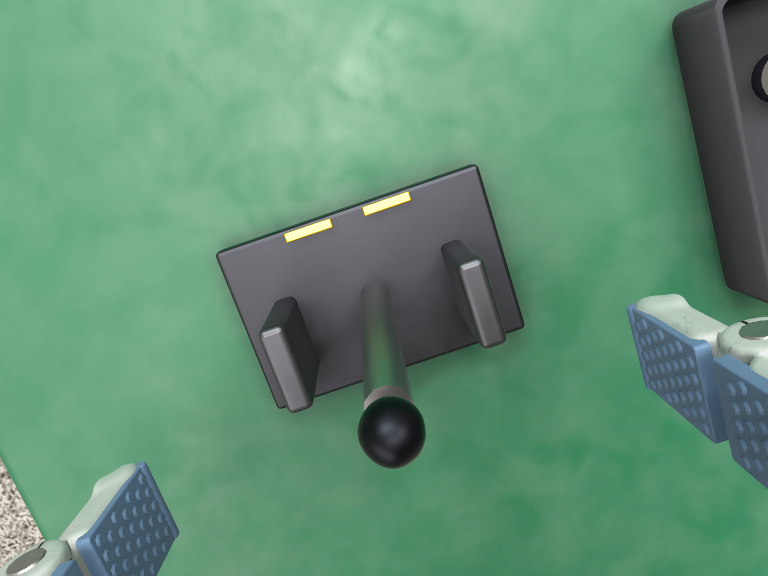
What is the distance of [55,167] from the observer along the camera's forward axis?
376mm

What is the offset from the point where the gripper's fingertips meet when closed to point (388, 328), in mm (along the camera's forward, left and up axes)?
(117, 1, 19)

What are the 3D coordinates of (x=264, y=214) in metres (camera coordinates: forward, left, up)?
(0.388, 0.075, 0.046)

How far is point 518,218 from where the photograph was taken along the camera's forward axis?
39.6cm

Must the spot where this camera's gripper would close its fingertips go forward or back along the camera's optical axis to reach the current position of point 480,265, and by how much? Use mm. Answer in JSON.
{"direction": "forward", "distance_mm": 152}

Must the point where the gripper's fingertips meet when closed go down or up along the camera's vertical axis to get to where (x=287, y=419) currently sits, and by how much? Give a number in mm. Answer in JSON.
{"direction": "down", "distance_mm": 52}

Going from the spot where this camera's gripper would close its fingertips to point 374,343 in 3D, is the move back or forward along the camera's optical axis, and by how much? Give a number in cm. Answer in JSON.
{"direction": "forward", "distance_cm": 9.5}

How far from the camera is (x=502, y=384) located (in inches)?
16.59

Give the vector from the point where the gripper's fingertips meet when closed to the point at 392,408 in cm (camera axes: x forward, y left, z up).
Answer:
(2.5, 0.0, 0.0)

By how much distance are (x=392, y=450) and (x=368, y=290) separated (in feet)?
0.59

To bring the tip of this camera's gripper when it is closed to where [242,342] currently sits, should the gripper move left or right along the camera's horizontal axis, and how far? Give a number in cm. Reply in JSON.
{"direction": "left", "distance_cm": 9.5}

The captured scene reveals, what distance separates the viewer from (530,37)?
372mm

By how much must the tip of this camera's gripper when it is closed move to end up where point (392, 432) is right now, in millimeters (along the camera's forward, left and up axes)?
(19, 0, -6)

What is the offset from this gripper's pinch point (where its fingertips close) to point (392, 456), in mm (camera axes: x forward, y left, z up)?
(19, 0, -14)

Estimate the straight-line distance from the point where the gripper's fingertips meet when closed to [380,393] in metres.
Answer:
0.05

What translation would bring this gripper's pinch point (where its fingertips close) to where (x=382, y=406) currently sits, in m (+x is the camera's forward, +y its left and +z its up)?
(0.026, 0.003, 0.000)

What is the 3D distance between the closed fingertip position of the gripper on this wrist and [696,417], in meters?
0.07

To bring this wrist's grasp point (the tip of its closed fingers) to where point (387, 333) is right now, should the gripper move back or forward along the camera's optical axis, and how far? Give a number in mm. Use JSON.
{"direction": "forward", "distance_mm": 108}

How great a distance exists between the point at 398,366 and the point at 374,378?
15 millimetres
